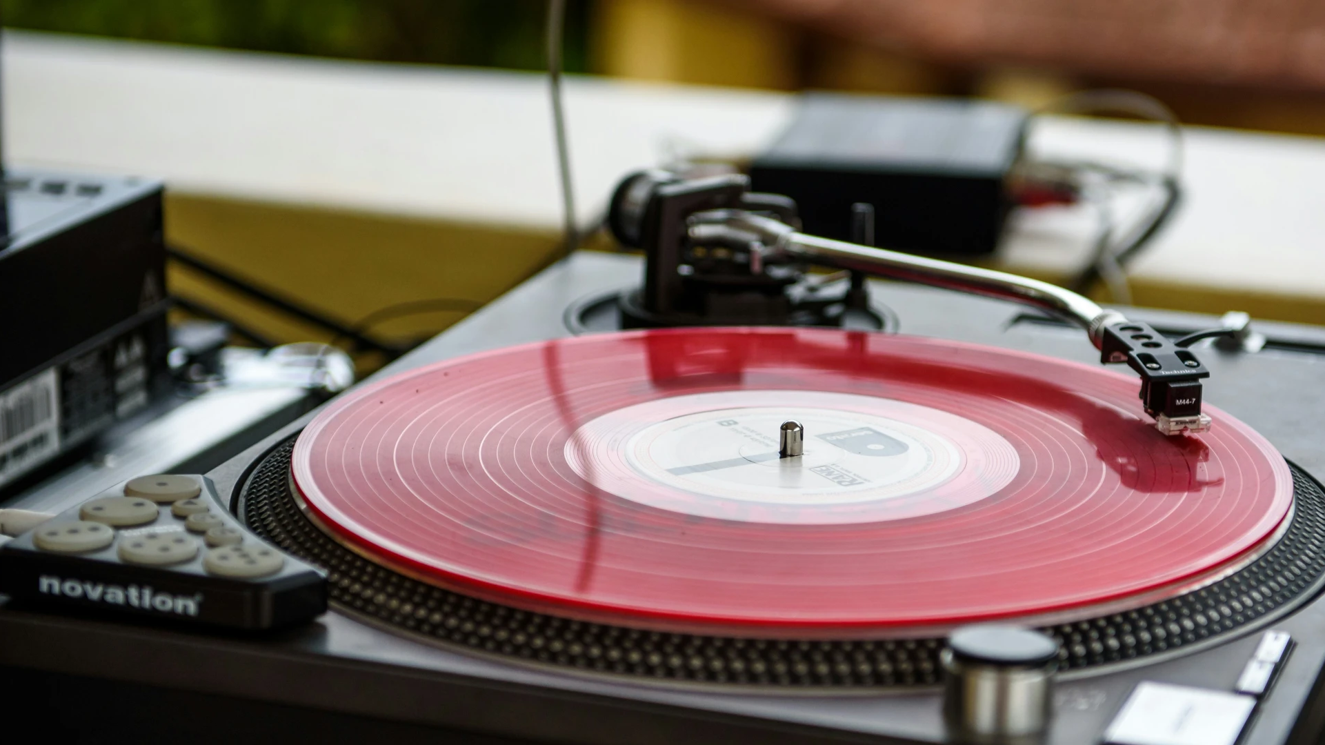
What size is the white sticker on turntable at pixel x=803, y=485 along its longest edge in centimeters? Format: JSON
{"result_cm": 13.7}

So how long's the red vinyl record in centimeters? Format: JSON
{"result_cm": 29.3}

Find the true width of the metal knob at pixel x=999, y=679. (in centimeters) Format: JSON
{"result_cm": 2.8}

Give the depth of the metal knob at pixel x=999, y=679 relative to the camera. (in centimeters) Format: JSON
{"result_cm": 63.9}

